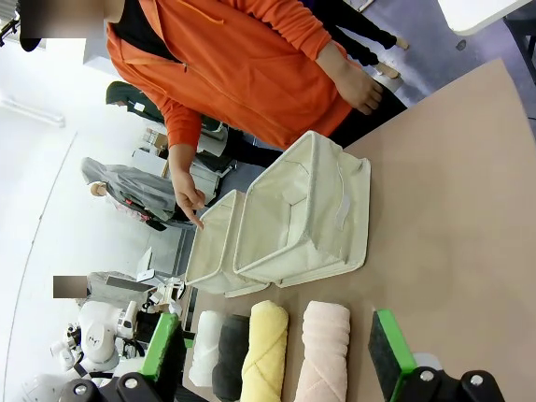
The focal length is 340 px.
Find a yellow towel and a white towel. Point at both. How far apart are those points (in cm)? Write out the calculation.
Yellow towel: pixel (262, 371), depth ≈ 60.6 cm
White towel: pixel (211, 320), depth ≈ 89.9 cm
Difference in the image plane ≈ 16.0 cm
Depth difference = 89.9 − 60.6 = 29.3 cm
Straight-line distance = √(difference in the image plane² + depth difference²) = √(16.0² + 29.3²) = 33.4 cm
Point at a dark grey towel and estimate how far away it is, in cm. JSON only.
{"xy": [233, 340], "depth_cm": 74.4}
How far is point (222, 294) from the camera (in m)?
1.029
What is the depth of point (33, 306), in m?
3.861
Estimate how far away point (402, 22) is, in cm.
198.3
